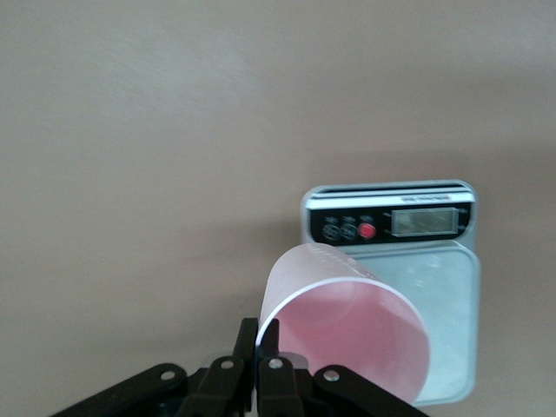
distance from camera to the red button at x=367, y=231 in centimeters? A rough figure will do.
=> 27
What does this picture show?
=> A black robot gripper is at the rim of a pale cup with a pink inside, next to a digital scale with a small screen and a red button on a plain surface.
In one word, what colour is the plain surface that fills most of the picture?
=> Beige
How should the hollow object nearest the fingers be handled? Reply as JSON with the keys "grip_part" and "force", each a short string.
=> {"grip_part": "rim or side wall", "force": "gentle"}
